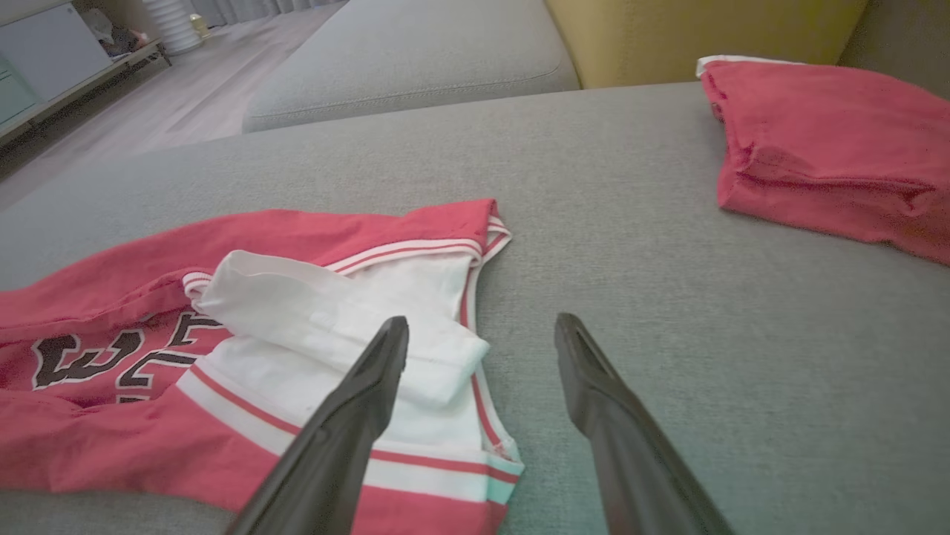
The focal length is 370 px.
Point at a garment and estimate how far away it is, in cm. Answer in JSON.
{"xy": [223, 344], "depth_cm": 18.2}
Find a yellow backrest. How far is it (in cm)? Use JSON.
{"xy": [638, 39], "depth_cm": 44.2}
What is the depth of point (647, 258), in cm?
20.3
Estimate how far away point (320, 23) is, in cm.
256.2
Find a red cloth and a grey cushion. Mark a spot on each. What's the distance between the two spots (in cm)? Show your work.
Red cloth: at (836, 168), depth ≈ 19.1 cm
Grey cushion: at (404, 54), depth ≈ 57.4 cm
Difference across the image ≈ 44.2 cm
Depth difference = 57.4 − 19.1 = 38.3 cm
Distance = √(difference across the image² + depth difference²) = √(44.2² + 38.3²) = 58.5 cm
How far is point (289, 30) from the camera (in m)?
2.533
